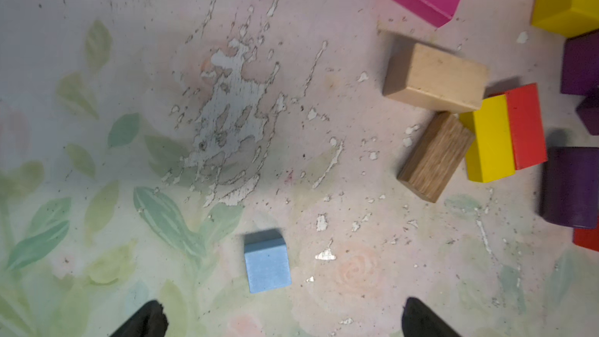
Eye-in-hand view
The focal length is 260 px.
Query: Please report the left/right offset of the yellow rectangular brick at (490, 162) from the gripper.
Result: 6.4 inches right
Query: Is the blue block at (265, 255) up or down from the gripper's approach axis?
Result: down
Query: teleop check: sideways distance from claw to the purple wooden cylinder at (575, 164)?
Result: 9.0 inches right
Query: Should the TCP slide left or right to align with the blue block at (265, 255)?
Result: left
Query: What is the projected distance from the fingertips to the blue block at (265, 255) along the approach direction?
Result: 2.7 inches
